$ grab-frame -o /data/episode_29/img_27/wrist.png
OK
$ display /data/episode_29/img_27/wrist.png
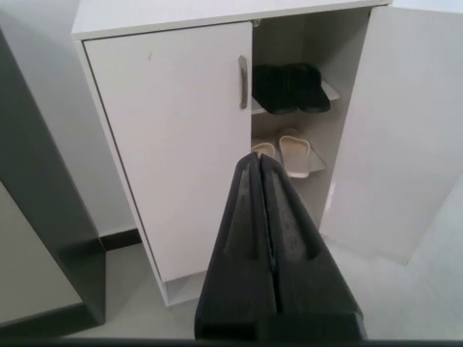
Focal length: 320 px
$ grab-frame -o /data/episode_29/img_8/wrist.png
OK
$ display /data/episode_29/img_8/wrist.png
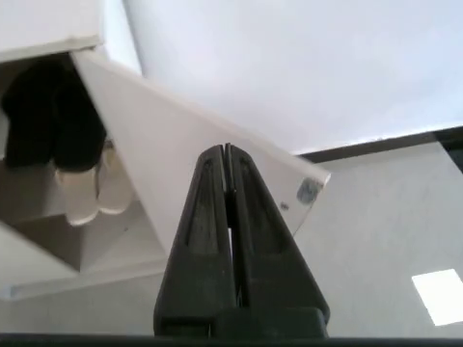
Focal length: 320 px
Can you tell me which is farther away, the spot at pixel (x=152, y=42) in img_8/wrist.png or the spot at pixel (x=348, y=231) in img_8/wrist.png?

spot at pixel (x=348, y=231) in img_8/wrist.png

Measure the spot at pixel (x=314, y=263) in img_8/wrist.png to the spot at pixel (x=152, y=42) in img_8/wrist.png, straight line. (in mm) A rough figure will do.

844

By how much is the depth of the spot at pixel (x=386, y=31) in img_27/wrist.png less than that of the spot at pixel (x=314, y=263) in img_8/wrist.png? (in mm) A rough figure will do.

478

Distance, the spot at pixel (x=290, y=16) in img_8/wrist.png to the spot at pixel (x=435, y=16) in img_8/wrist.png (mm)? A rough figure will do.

372

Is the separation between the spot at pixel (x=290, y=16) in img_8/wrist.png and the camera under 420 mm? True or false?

false

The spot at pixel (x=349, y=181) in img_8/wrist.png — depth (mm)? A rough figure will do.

1217

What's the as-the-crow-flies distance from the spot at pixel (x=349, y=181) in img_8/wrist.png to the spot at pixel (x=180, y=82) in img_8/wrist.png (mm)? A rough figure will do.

769

